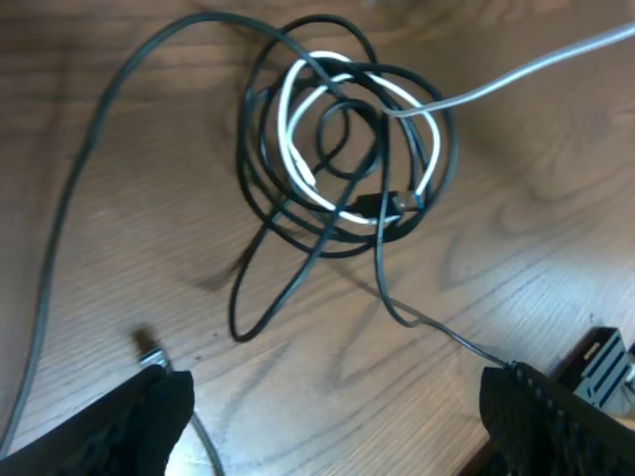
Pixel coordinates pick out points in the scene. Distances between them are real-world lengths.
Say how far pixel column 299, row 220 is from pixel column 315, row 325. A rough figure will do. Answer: My estimate is 79 mm.
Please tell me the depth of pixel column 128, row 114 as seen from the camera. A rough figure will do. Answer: Its depth is about 268 mm.
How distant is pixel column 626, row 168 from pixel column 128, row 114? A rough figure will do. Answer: 648 mm
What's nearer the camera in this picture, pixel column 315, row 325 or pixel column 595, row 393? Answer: Pixel column 315, row 325, by the look of it.
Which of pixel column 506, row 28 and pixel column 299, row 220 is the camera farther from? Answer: Pixel column 506, row 28 is farther.
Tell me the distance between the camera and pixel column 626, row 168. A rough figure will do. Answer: Roughly 592 mm from the viewpoint.
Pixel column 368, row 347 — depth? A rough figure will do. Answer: About 341 mm from the camera.
